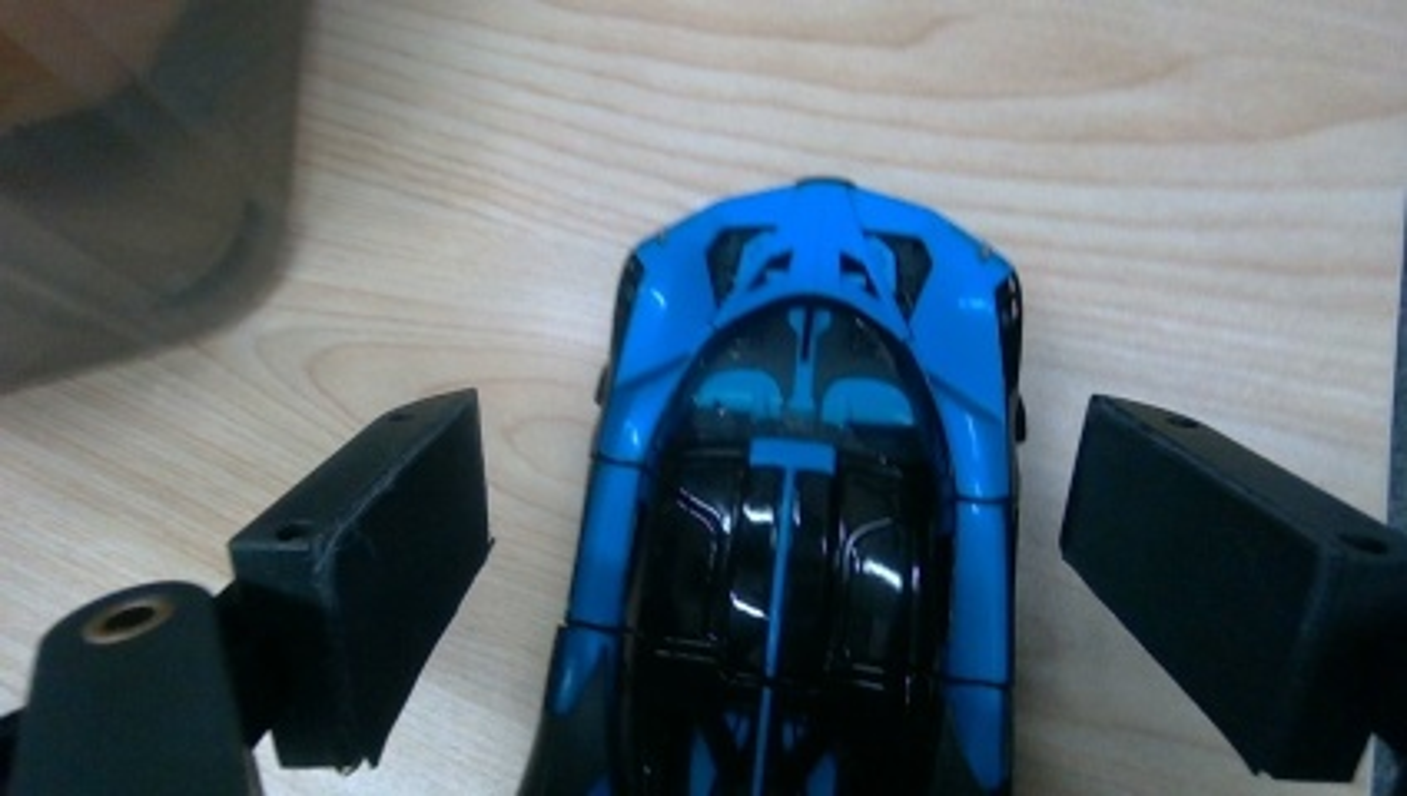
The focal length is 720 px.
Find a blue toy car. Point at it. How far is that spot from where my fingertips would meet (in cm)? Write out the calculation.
Where the fingertips would meet: pixel (759, 439), depth ≈ 11.2 cm
Blue toy car: pixel (784, 651), depth ≈ 9.2 cm
Forward = object depth - fingertip depth = 9.2 - 11.2 = -2.0 cm
Right of the fingertips ≈ 0.2 cm
Down from the fingertips ≈ 2.6 cm
Straight-line distance = √(forward² + right² + down²) = √((-2.0)² + 0.2² + 2.6²) = 3.3 cm
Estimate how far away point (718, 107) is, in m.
0.17
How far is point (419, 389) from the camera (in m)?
0.15
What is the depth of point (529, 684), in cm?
12.4
